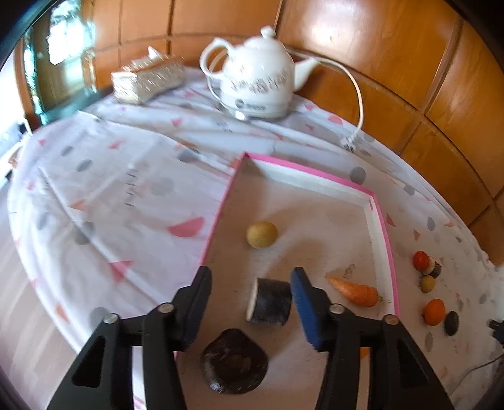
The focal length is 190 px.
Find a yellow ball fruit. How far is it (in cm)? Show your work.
Position in the image: (262, 235)
Opposite edges: (246, 235), (278, 235)
Size in pixels = 278 - 246 = 32 px
Physical size ~ 2.9 cm
Depth = focal length * physical size / size in pixels = 190 * 2.9 / 32 = 17.2 cm
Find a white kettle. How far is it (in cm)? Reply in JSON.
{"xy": [258, 75], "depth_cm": 26.8}
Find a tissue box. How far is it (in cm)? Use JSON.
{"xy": [146, 79], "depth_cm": 30.9}
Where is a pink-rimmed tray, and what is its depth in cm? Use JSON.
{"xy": [380, 221], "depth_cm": 20.2}
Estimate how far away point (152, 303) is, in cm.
13.8
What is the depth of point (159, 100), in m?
0.361
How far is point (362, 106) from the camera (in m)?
0.264
